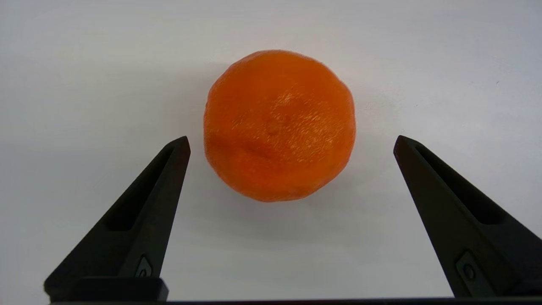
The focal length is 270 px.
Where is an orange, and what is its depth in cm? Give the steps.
Pixel: (279, 121)
Opposite edges: (203, 125), (355, 125)
Apparent size = 355 - 203 = 152 px
Real size ≈ 6.4 cm
Depth = focal length × real size / apparent size = 270 × 6.4 / 152 = 11.4 cm
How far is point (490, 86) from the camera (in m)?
0.17
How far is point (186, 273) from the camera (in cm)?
19.5
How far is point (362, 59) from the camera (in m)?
0.17
